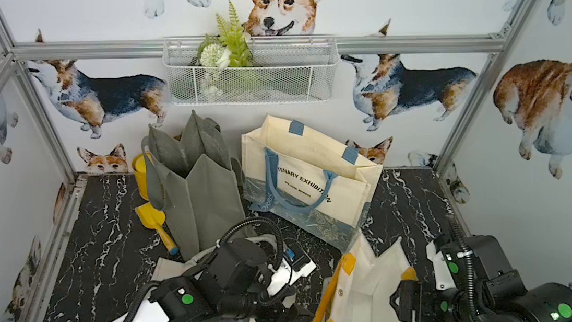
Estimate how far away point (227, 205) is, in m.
0.95
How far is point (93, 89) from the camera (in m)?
1.05
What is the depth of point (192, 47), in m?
0.91
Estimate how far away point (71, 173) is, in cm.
124.2
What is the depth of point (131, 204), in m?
1.17
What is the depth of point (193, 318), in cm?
51.0
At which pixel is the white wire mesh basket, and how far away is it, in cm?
(283, 69), 86.0 cm
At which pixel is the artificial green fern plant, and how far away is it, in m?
(229, 48), 0.834 m
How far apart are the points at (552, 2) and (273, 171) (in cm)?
70.0
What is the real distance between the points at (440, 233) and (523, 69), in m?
0.45
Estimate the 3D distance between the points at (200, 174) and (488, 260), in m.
0.61
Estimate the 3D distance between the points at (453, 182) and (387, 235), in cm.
33.3
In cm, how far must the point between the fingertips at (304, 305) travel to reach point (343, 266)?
12.5
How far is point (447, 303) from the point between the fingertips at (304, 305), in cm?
23.3
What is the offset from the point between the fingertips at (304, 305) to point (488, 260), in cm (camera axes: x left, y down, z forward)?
-19.7, -11.0, -21.2
